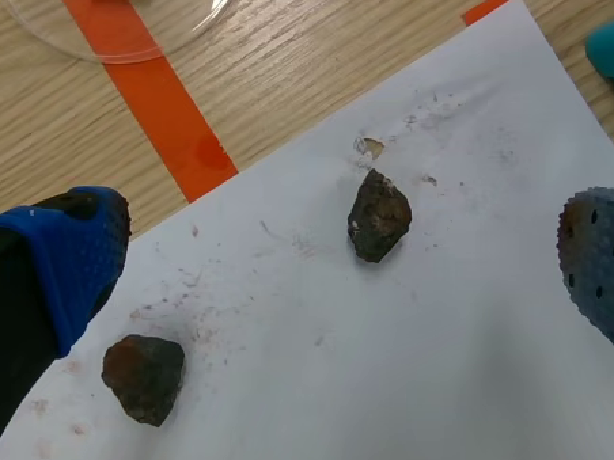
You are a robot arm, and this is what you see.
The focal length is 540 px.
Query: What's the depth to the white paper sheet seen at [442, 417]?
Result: Approximately 18.3 cm.
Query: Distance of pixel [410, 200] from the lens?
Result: Approximately 18.4 cm.
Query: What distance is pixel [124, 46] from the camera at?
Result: Approximately 18.2 cm.
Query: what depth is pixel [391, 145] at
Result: Approximately 18.4 cm.
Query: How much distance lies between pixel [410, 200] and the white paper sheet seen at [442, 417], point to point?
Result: Approximately 7.4 cm.
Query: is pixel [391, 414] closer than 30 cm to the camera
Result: Yep.
